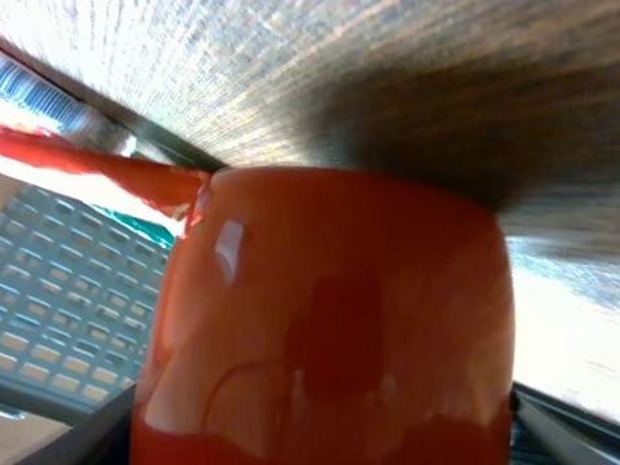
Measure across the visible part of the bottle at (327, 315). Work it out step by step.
True size ≈ 6.2 cm
Edge pixels: (156, 315), (513, 315)
Size in pixels = 513 − 156 = 357 px
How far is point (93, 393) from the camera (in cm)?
8.4
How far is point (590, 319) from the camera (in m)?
0.10
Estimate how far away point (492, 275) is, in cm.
7.0
